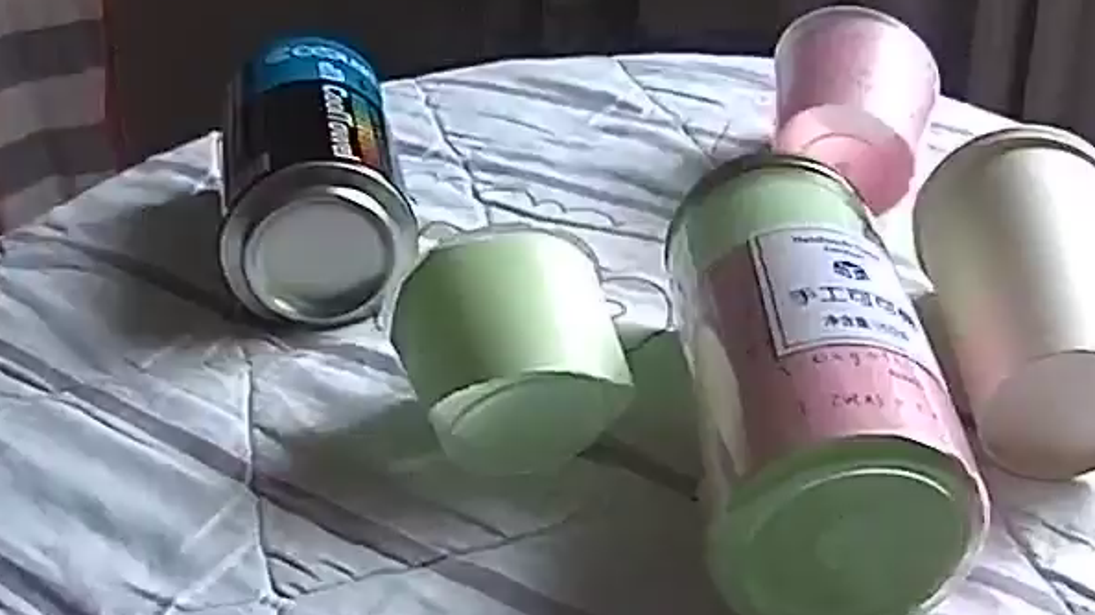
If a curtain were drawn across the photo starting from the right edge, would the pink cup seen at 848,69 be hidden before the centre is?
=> yes
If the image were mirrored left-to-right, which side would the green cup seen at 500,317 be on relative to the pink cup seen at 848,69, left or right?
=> right
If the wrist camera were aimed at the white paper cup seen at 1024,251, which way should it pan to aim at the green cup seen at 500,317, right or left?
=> left
